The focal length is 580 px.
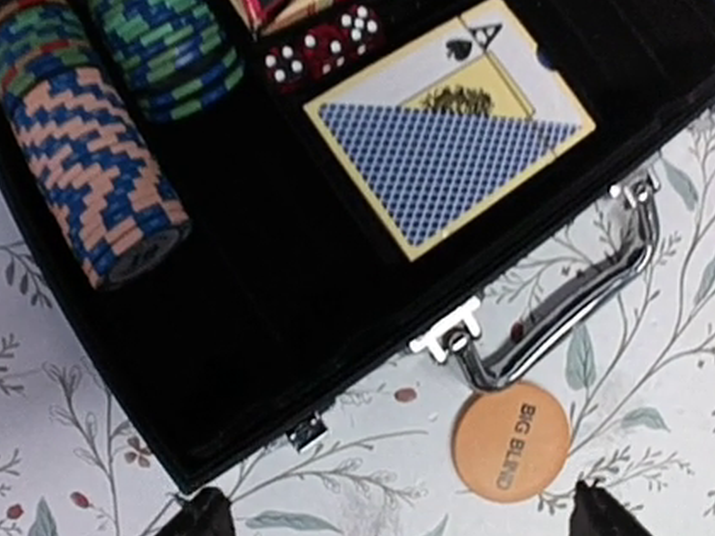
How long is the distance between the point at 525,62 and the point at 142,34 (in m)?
0.137

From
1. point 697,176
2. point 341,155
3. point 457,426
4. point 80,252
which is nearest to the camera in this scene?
point 80,252

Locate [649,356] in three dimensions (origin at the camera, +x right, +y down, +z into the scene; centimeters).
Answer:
(12.4, 4.0, 22.5)

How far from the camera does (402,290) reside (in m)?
0.189

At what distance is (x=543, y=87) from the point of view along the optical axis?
0.201 m

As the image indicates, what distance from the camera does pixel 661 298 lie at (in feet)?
0.746

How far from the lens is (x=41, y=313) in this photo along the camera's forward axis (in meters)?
0.199

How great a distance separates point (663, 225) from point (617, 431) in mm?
92

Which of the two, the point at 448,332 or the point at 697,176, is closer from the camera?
the point at 448,332

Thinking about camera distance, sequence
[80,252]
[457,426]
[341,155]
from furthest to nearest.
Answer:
[457,426] > [341,155] > [80,252]

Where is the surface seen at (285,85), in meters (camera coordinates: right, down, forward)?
(-0.026, -0.063, 0.195)

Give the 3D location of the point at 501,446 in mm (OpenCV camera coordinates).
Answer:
(54, 69, 212)

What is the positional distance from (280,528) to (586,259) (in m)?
0.161

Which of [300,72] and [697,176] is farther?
[697,176]

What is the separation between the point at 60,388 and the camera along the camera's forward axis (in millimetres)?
198

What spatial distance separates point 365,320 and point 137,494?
0.110 metres

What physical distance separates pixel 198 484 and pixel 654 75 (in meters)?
0.234

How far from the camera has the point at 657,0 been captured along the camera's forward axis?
227 mm

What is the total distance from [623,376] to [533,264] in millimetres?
63

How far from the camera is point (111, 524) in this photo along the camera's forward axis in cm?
19.5

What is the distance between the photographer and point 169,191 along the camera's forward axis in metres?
0.176

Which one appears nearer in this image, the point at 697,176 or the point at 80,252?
the point at 80,252

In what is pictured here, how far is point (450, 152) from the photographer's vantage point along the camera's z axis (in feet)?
0.638
